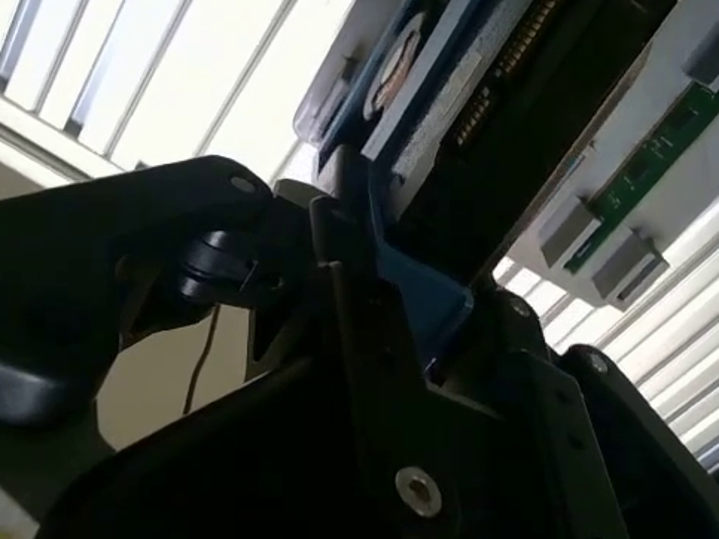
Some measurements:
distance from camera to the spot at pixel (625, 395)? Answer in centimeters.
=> Close to 10.7 centimeters.
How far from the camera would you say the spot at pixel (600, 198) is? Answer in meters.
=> About 0.290 meters.
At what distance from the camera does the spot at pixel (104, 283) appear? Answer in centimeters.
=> Roughly 7.8 centimeters from the viewpoint.
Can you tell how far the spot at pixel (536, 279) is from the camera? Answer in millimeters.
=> 333 millimeters from the camera.
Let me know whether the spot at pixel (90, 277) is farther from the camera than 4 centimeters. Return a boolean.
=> True
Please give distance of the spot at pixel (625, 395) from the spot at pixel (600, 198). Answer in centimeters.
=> Best guess: 20.6 centimeters.
